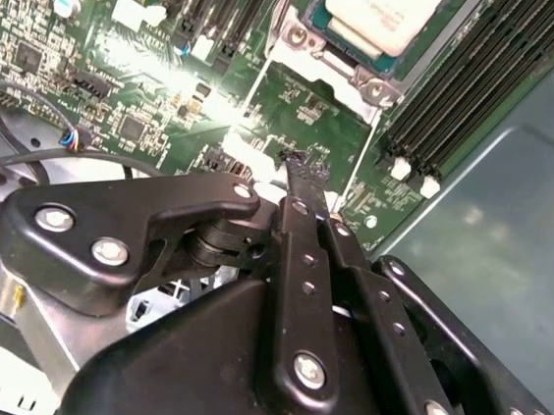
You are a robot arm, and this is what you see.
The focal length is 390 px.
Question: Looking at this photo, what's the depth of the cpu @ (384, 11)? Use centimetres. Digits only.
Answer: 17.1

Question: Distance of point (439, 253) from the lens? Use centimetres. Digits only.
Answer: 20.3

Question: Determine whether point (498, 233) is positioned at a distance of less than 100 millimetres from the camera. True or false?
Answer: false

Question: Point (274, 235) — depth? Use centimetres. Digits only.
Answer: 11.0

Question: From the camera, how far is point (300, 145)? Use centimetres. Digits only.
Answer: 21.4

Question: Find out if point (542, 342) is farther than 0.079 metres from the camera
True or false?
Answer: true

